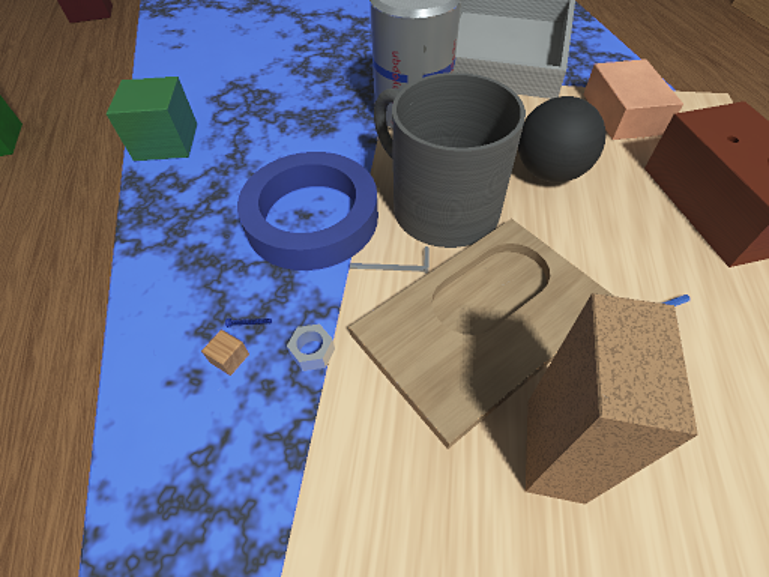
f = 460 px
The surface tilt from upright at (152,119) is 0°.
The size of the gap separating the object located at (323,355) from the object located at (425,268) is 6 centimeters.
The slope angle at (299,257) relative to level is 89°.
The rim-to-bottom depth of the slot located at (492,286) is 1 centimeter.
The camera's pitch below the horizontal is 55°.
